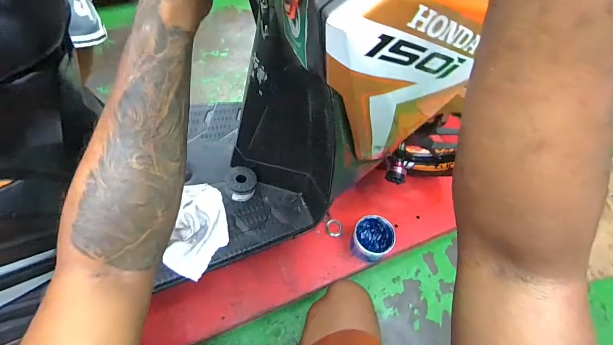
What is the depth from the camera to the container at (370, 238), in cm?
82.2
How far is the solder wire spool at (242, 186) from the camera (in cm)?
61.3
